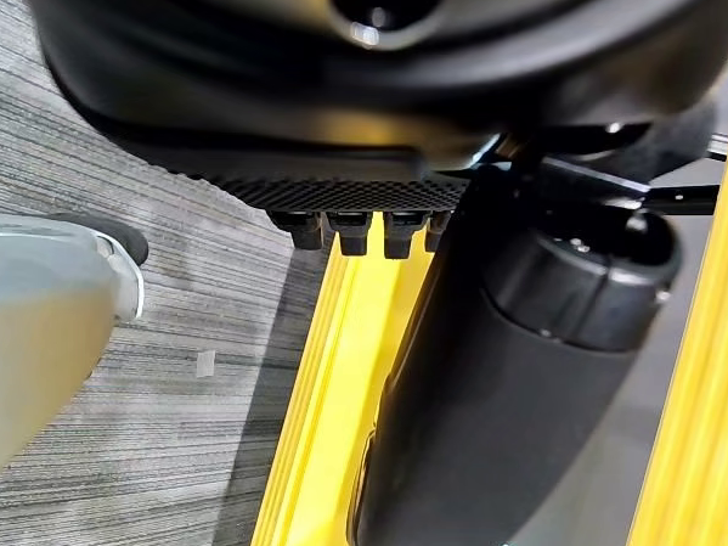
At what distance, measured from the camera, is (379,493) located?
0.073 meters

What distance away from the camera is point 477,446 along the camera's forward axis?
0.066 metres

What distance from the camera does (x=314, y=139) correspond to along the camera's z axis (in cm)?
5.8

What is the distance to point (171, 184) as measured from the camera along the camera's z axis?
53.1 centimetres

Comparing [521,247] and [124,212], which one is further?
[124,212]

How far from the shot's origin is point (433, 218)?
140 millimetres

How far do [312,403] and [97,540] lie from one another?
381 millimetres

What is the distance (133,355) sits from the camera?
20.61 inches

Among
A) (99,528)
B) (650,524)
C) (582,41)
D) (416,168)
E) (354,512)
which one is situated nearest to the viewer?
(582,41)

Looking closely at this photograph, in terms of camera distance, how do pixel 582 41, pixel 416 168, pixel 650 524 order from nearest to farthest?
1. pixel 582 41
2. pixel 416 168
3. pixel 650 524

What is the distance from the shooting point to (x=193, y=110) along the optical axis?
53mm

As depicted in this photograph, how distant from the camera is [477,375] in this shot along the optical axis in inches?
2.35

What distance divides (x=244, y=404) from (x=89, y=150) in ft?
1.406

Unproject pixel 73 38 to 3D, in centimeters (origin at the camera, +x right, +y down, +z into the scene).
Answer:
(-3.5, -2.9, 4.7)

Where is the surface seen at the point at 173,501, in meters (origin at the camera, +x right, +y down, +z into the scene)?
(-0.297, 0.358, 0.574)

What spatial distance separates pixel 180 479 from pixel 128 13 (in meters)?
0.691

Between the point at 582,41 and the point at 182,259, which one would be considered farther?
the point at 182,259

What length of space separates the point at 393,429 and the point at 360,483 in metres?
0.024

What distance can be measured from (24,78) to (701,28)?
2.026 ft

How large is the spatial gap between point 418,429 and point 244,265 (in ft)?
1.882

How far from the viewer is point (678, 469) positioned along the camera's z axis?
230 mm

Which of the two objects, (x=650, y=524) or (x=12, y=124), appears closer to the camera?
(x=650, y=524)

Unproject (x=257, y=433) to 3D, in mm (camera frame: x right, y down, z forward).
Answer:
(-187, 283, 643)
